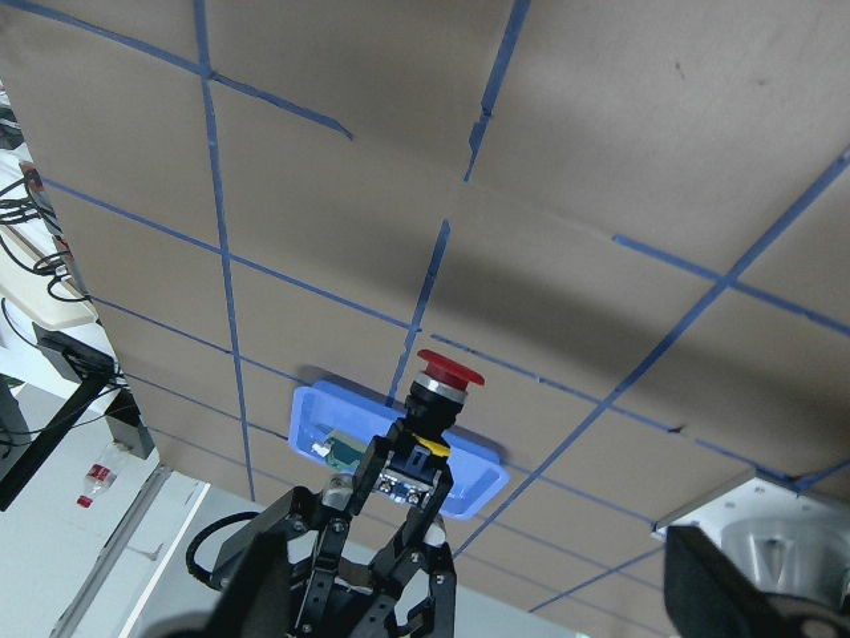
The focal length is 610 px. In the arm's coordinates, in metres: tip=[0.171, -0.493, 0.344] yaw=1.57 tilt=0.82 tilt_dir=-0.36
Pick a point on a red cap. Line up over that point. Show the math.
Red cap: at (444, 371)
Going straight down, the gripper lands at: (644, 9)
Error right in the picture ~ -0.055 m
Error up in the picture ~ -0.121 m
Picture right, in the arm's axes = (cos(yaw), sin(yaw)) = (cos(1.57), sin(1.57)) = (0.001, 1.000)
Picture up, in the arm's axes = (-sin(yaw), cos(yaw)) = (-1.000, 0.001)
Move = error right * picture right + error up * picture up = -0.055 * (0.001, 1.000) + (-0.121) * (-1.000, 0.001) = (0.121, -0.055) m
New position = tip + move = (0.171, -0.493) + (0.121, -0.055) = (0.292, -0.548) m
Distance to move = sqrt(0.121**2 + (-0.055)**2) = 0.133 m
Already lined up (within 0.02 m)? 0.133 >= 0.02, so no
